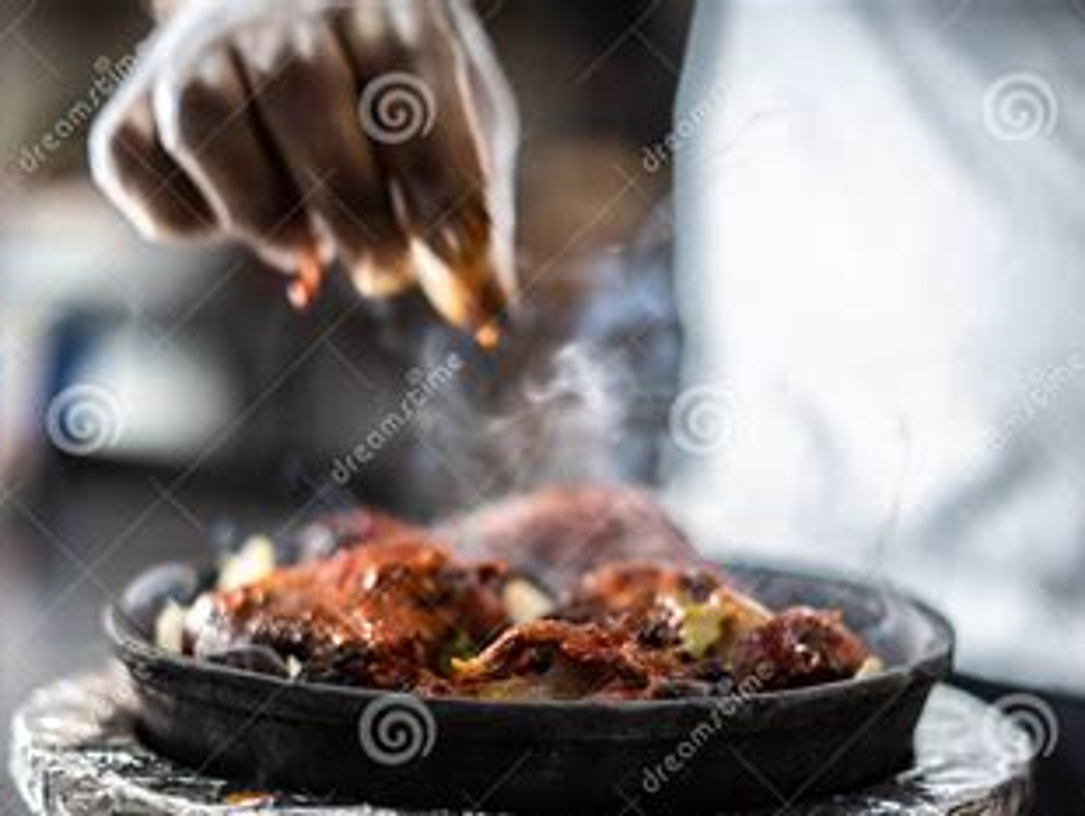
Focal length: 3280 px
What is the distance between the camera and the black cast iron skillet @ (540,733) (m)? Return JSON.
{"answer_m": 0.85}
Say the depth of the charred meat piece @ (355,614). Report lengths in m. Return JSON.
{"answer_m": 0.91}
